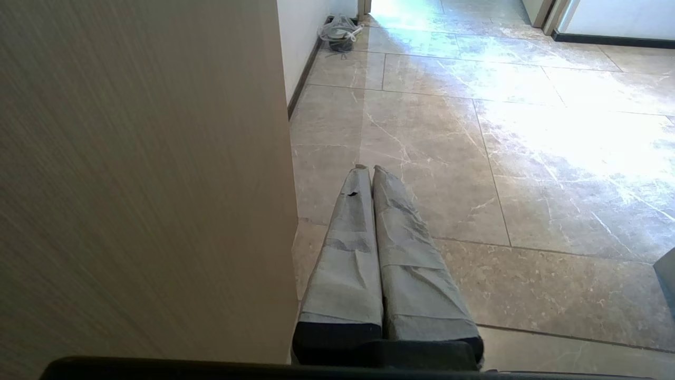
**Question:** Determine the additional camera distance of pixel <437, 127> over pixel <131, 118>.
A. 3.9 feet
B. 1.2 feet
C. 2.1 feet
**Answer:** A

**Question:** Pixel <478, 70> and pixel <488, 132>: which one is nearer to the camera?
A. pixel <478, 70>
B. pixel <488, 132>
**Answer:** B

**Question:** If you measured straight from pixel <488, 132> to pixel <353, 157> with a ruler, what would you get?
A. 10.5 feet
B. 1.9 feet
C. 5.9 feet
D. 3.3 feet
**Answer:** B

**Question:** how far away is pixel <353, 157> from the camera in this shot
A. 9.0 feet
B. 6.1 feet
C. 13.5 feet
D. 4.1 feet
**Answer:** D

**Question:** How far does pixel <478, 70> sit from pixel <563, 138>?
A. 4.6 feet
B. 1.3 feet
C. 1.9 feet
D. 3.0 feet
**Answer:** C

